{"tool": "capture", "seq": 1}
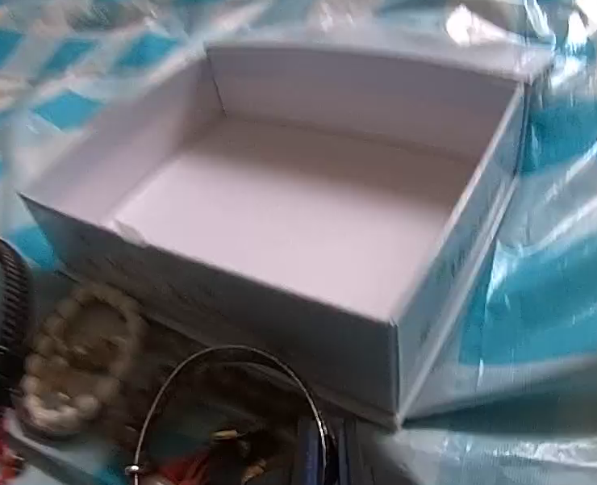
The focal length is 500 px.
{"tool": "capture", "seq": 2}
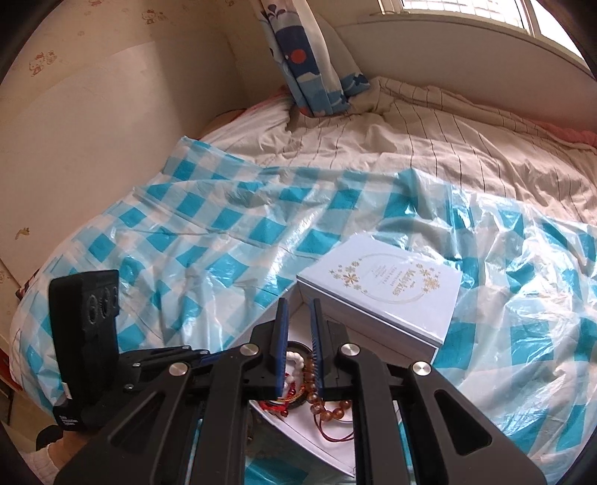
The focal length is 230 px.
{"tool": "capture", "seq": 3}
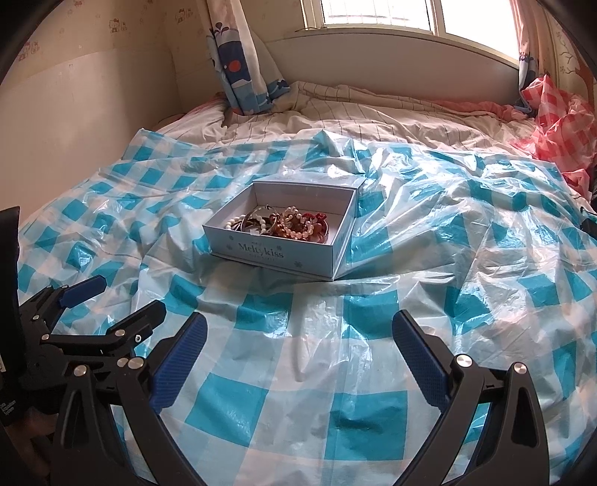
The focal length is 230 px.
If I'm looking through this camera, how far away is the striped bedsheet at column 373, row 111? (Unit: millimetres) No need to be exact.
677 millimeters.
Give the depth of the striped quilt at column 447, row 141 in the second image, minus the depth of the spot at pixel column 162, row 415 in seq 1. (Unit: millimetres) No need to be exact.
303 millimeters.
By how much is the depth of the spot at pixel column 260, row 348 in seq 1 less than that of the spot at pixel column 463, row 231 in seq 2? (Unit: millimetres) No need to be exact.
132 millimeters.
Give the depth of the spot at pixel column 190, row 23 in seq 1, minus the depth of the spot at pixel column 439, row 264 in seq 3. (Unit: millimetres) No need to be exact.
222 millimeters.
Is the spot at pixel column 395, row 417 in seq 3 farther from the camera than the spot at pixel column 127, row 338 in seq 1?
Nope.
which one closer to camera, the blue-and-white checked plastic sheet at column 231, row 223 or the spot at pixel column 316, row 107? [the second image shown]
The blue-and-white checked plastic sheet at column 231, row 223.
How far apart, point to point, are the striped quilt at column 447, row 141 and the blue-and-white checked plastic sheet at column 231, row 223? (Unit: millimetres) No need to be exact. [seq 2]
581 millimeters.
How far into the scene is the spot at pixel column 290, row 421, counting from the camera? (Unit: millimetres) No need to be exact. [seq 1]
149 millimeters.
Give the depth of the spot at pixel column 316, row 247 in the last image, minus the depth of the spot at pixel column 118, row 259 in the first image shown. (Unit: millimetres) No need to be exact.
61 millimeters.
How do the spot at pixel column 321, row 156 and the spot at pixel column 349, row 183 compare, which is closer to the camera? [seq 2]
The spot at pixel column 349, row 183.
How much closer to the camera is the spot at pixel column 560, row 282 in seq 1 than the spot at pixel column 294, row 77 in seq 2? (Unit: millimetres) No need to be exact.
485 millimeters.
